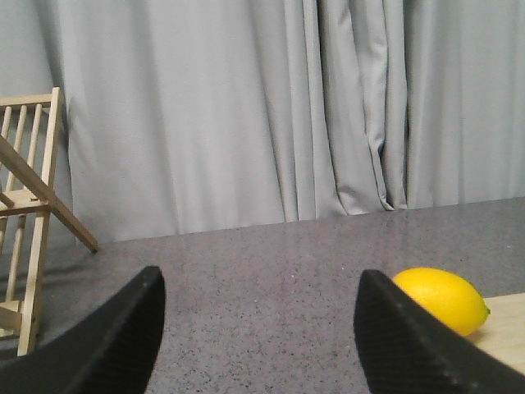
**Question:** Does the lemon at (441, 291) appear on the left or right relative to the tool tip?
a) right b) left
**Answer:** a

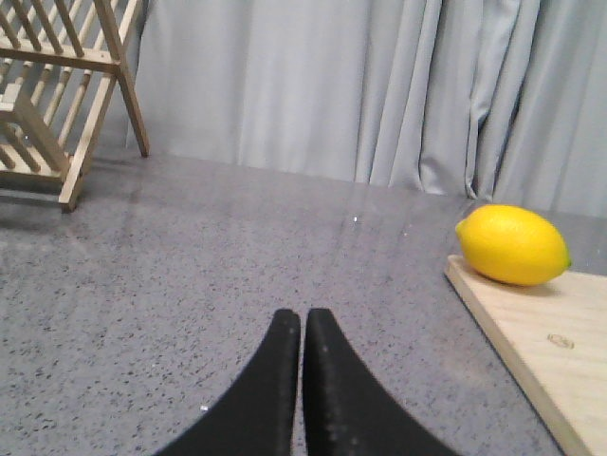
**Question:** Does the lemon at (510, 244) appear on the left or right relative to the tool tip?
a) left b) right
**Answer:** b

